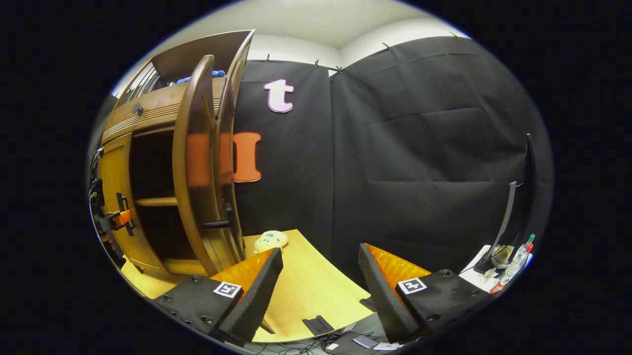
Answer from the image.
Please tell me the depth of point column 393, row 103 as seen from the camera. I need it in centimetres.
Approximately 72.7 centimetres.

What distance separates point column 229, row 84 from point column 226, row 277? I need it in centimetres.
Approximately 55.8 centimetres.

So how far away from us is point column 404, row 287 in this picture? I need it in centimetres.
Approximately 6.1 centimetres.

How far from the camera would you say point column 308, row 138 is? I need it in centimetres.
Approximately 105.9 centimetres.

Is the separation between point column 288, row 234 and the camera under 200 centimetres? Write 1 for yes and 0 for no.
1

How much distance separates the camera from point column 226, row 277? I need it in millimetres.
Approximately 80 millimetres.

